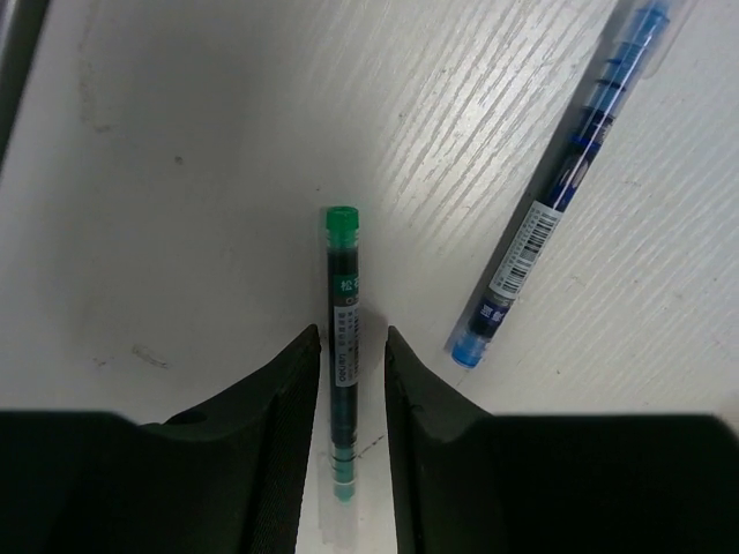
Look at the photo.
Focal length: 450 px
Which of point (x=718, y=501) and point (x=666, y=111) is at the front, depth-wise? -> Point (x=718, y=501).
Please tell me whether point (x=57, y=361) or point (x=649, y=146) is farther from the camera. -> Point (x=57, y=361).
Can you measure point (x=210, y=334) to point (x=129, y=76)? Round it. -> Approximately 8 cm.
Are the camera and point (x=210, y=334) separated by more than 7 cm? -> Yes.
How far off is point (x=129, y=76) from whoever took this picture? Round it. -> Approximately 12 cm.
